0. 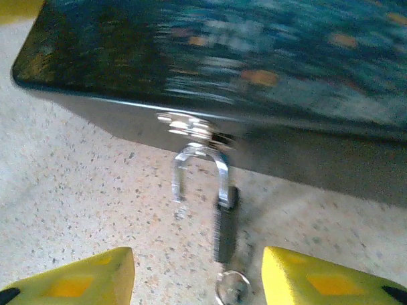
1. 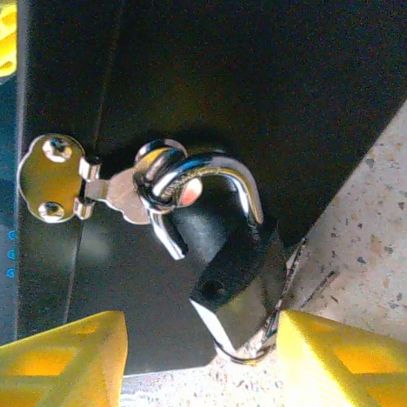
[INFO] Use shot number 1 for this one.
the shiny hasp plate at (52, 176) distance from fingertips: 2.2 in
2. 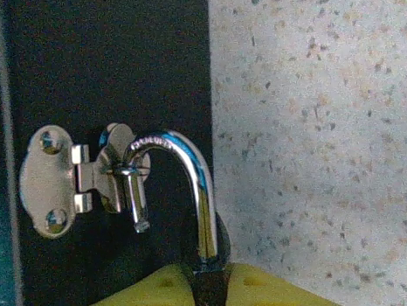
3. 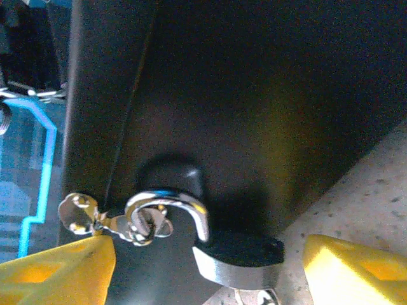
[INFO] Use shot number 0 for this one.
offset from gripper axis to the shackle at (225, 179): 0.5 in right / 0.6 in up
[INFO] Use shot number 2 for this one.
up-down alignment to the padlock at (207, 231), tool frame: 0.9 in up
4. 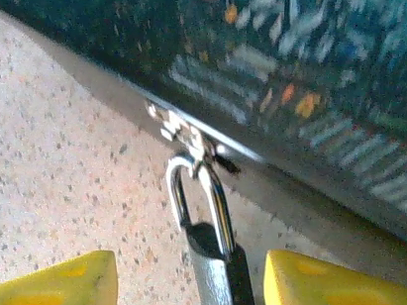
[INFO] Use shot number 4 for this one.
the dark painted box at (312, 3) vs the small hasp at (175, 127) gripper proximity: the small hasp
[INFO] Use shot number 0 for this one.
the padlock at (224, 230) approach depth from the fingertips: 1.2 in
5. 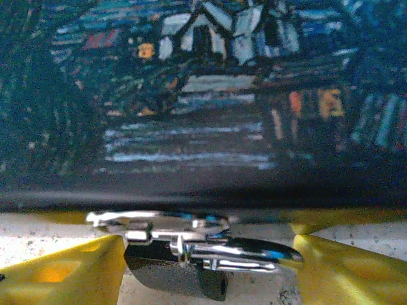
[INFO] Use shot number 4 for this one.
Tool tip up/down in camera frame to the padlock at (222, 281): down
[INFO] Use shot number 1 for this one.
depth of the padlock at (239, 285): 3.4 in
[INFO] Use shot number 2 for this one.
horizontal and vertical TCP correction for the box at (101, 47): 1.0 in left / 2.3 in up
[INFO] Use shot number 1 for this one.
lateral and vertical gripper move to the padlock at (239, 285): 0.4 in right / 0.6 in up
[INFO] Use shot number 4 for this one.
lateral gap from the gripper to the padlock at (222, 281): 0.4 in right
